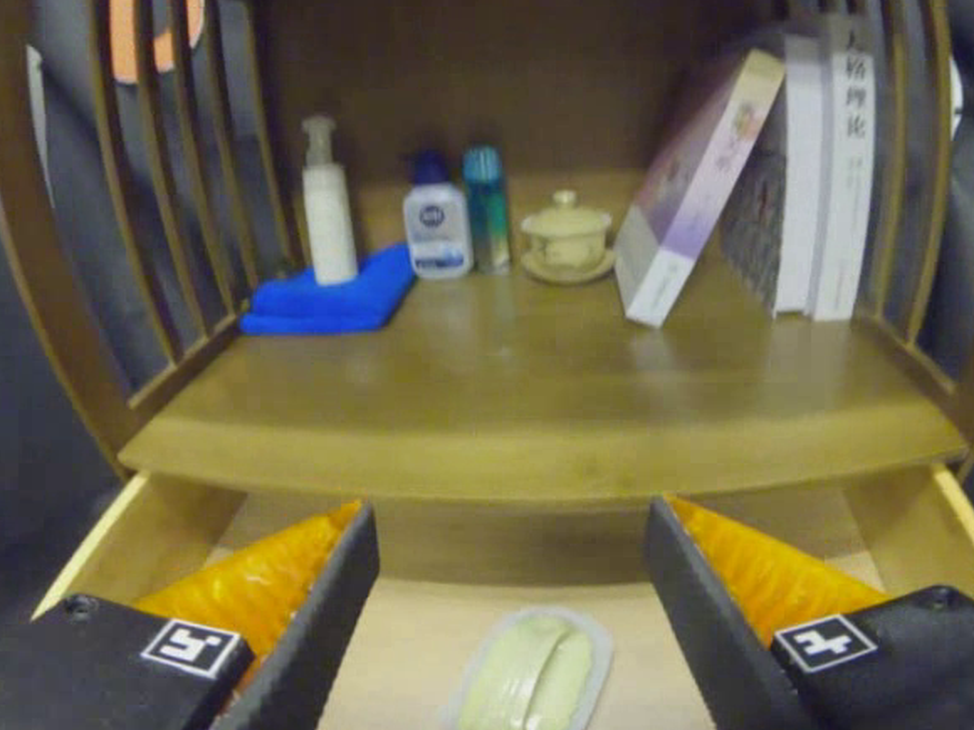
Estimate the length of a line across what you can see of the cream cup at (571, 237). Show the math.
Actual size ≈ 7.9 cm
Opposite edges: (519, 237), (608, 237)
Size in the image = 608 − 519 = 89 px
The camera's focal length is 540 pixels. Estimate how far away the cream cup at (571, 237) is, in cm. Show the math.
Depth = focal length × actual size / size in the image = 540 × 7.9 / 89 = 47.9 cm
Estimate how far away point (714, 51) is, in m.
0.441
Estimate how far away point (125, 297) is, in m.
0.920
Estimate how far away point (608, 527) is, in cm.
34.0
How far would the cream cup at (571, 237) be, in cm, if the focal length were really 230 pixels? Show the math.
Depth = focal length × actual size / size in the image = 230 × 7.9 / 89 = 20.4 cm
